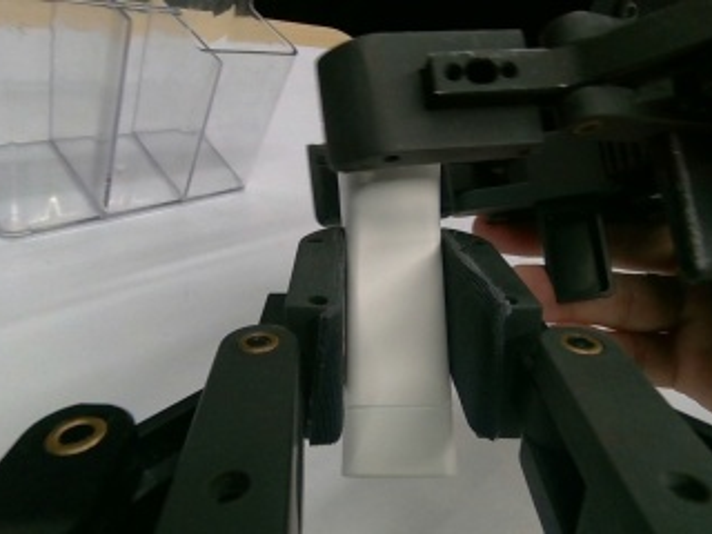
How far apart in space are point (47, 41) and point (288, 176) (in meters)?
0.168

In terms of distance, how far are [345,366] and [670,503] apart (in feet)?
0.186

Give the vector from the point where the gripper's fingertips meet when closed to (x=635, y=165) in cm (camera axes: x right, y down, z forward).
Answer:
(7.0, -3.6, 2.3)

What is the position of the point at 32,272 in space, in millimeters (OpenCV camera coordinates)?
(-129, 2, 191)

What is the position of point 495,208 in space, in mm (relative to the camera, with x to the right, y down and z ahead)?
(42, -18, 145)

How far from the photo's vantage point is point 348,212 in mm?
100

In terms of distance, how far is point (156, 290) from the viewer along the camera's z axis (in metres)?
0.211

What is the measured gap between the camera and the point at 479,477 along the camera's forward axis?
22.1 cm

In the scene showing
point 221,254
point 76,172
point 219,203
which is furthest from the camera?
point 219,203

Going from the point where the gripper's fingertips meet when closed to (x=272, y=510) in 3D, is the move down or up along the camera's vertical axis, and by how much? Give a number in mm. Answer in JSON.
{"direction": "down", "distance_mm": 16}

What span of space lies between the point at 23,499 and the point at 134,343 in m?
0.150

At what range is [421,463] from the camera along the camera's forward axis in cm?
8.9

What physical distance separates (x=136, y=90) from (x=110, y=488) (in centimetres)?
16.8

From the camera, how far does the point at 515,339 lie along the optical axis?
0.077 meters

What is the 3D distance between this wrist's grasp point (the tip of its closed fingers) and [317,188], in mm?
40

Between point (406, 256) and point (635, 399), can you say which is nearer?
point (635, 399)

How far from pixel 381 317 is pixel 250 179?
0.219 metres

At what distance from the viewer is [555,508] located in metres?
0.067

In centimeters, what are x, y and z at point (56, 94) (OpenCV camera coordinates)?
(-10.3, -5.9, 16.5)

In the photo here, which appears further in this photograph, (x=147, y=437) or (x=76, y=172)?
(x=76, y=172)

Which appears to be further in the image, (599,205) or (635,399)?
(599,205)

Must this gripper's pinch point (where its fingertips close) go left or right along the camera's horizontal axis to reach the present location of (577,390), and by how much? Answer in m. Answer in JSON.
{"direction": "right", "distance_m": 0.019}

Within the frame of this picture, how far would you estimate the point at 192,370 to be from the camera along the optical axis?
0.194 metres

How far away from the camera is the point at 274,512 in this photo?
0.153 ft

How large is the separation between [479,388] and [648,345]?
0.105 metres

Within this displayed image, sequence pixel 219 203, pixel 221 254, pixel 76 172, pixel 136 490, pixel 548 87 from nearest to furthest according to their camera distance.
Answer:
pixel 136 490 < pixel 548 87 < pixel 76 172 < pixel 221 254 < pixel 219 203

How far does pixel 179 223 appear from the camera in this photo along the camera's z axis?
242 millimetres
